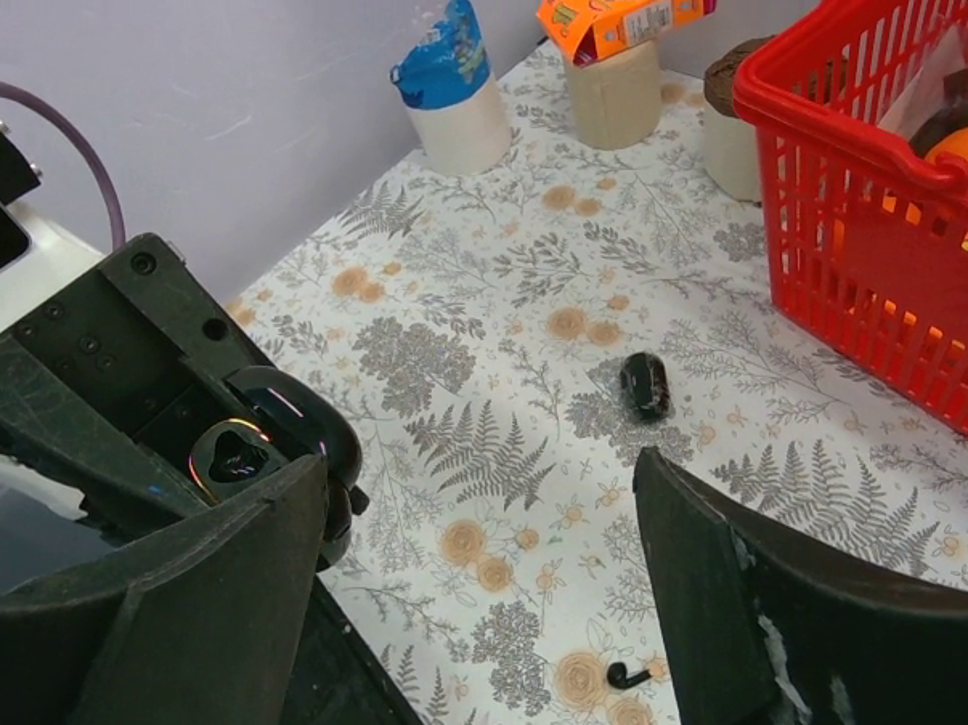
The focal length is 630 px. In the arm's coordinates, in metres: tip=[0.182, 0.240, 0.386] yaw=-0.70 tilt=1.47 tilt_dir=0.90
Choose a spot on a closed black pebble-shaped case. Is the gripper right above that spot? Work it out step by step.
Closed black pebble-shaped case: pixel (646, 385)
Spot straight below the gripper: (636, 694)
Gap right in the picture ≈ 0.040 m
Gap up in the picture ≈ 0.236 m
Picture right, in the arm's axes = (cos(yaw), sin(yaw)) = (cos(-0.70), sin(-0.70)) = (0.765, -0.644)
Picture up, in the arm's axes = (-sin(yaw), cos(yaw)) = (0.644, 0.765)
Move = gap right × picture right + gap up × picture up = 0.040 × (0.765, -0.644) + 0.236 × (0.644, 0.765) = (0.183, 0.155) m
Goal = tip + move = (0.182, 0.240) + (0.183, 0.155) = (0.365, 0.395) m
Length of the move = √(0.183² + 0.155²) = 0.240 m
Lined up (within 0.02 m)? 0.240 ≥ 0.02, so no
